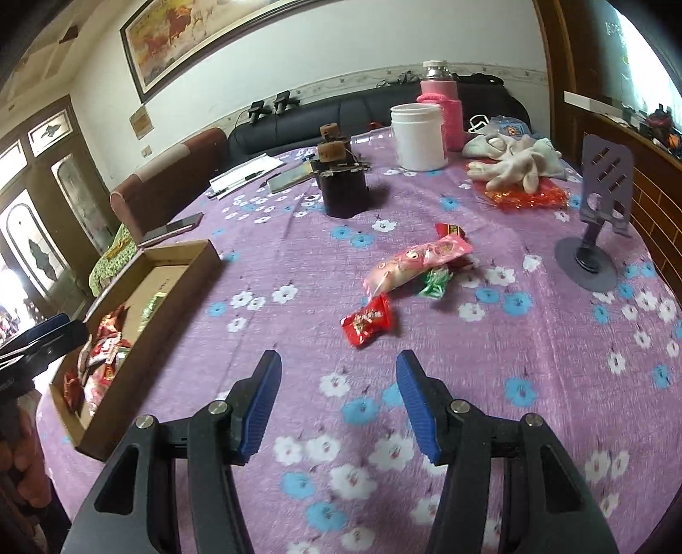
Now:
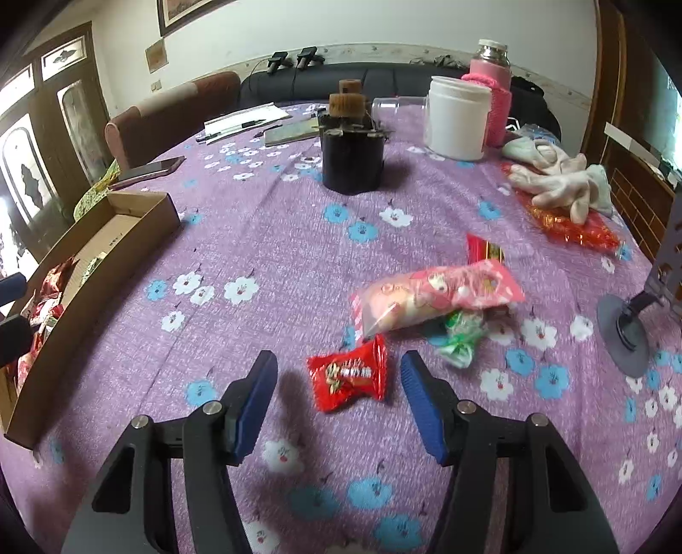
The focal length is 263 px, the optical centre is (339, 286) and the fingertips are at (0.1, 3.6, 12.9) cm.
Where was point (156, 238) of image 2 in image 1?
[205, 275]
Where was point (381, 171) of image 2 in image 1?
[367, 195]
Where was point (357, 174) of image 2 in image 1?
[350, 202]
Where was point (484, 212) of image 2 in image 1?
[445, 205]
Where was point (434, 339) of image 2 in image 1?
[419, 293]
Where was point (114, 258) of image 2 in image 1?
[177, 292]
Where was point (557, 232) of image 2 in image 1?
[509, 203]
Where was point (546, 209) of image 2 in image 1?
[499, 189]
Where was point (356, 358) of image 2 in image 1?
[370, 308]
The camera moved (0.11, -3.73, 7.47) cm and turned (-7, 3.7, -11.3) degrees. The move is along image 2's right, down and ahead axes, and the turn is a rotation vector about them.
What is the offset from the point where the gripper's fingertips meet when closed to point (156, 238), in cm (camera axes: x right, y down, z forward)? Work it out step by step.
In image 1: (205, 275)
Lens distortion: too large to triangulate
Depth ≈ 20.6 cm
Right of the camera ≈ -17.7 cm
Down from the camera ≈ -4.7 cm
From the fingertips = (right, down, depth) - fingertips = (-17.7, -4.7, 20.6) - (0.1, 3.6, 12.9) = (-17.8, -8.3, 7.7) cm
If I closed now, would that point be between the fingertips? no
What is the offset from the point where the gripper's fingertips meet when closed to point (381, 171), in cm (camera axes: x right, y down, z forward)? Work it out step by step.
In image 1: (367, 195)
Lens distortion: small
Corrected for the turn = (367, 195) rotated by (7, -3.7, 11.3) degrees = (372, 164)
Disparity in x = 372 - 381 = -9 px, too small to triangulate
Depth ≈ 22.9 cm
Right of the camera ≈ 4.0 cm
Down from the camera ≈ -10.9 cm
From the fingertips = (right, down, depth) - fingertips = (4.0, -10.9, 22.9) - (0.1, 3.6, 12.9) = (3.9, -14.5, 10.0) cm
If I closed now, would that point be between the fingertips? no
